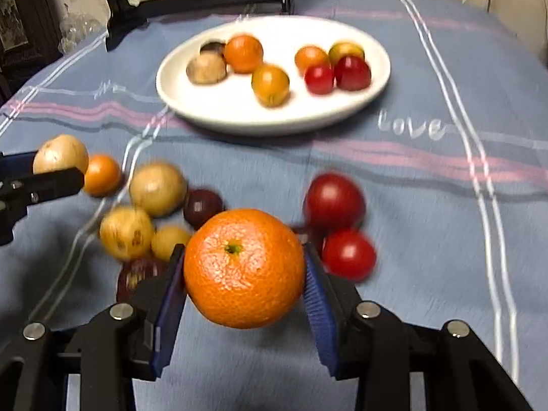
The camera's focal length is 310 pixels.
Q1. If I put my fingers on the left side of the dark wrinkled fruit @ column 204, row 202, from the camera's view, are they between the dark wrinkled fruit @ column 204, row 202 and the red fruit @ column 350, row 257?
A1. no

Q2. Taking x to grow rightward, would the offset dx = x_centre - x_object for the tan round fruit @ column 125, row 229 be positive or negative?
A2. positive

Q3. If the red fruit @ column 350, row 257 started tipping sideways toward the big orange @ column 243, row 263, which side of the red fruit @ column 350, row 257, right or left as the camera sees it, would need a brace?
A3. left

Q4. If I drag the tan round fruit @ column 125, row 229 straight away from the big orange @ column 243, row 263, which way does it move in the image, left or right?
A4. left

